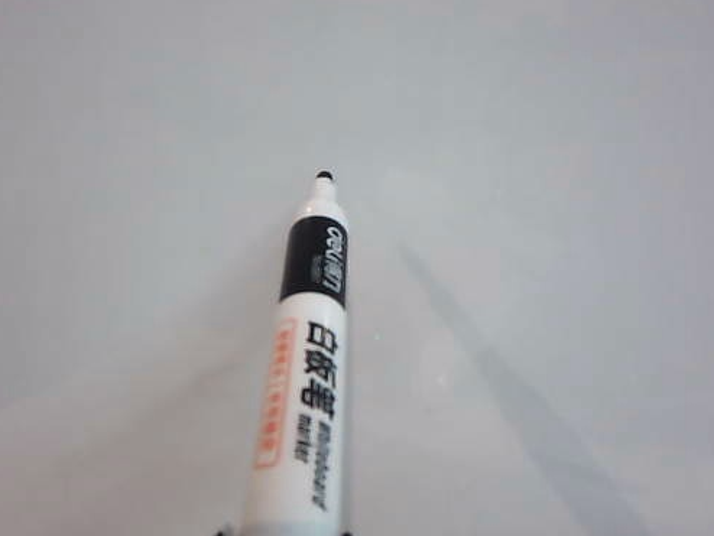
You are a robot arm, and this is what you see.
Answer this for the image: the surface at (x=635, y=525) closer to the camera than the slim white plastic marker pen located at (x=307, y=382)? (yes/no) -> no
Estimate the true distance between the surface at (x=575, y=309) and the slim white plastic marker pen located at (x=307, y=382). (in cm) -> around 9.4 centimeters
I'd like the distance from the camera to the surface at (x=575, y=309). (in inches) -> around 7.0 inches
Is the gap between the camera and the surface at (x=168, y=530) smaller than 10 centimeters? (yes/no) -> no
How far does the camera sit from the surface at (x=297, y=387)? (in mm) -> around 113 millimeters
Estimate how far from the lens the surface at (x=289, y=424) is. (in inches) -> around 4.2 inches
